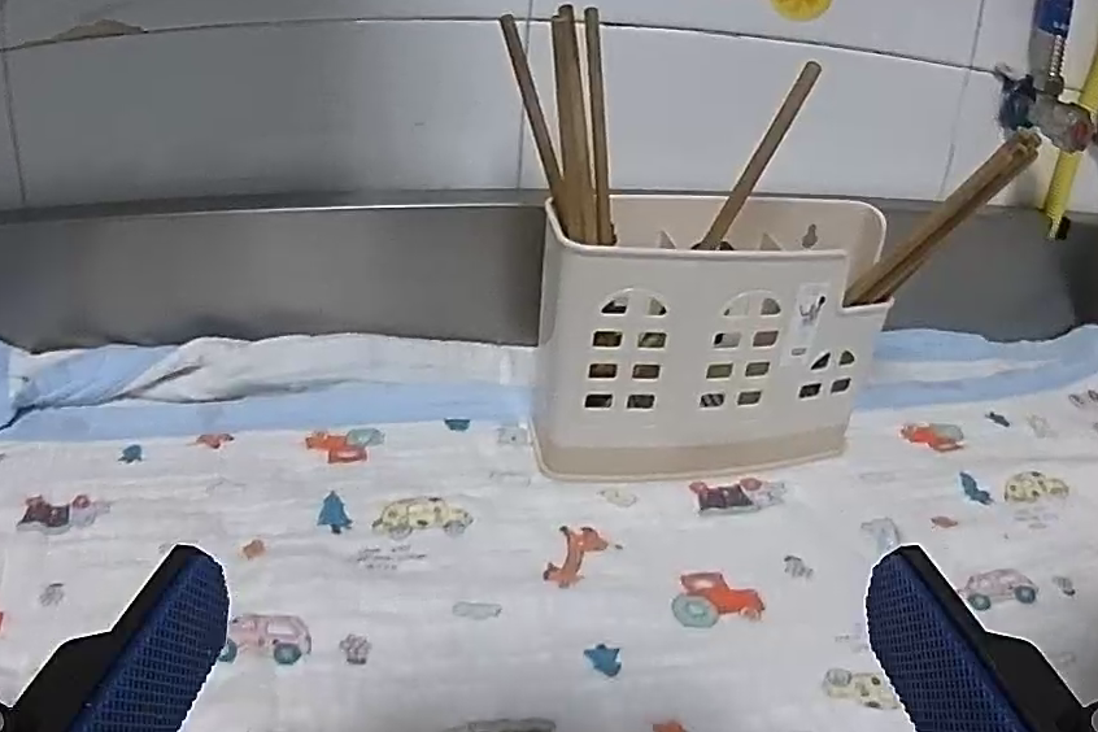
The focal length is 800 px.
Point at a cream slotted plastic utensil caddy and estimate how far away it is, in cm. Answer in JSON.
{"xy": [679, 364], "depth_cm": 40.6}
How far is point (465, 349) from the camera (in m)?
0.511
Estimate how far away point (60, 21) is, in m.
0.392
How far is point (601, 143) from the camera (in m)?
0.404
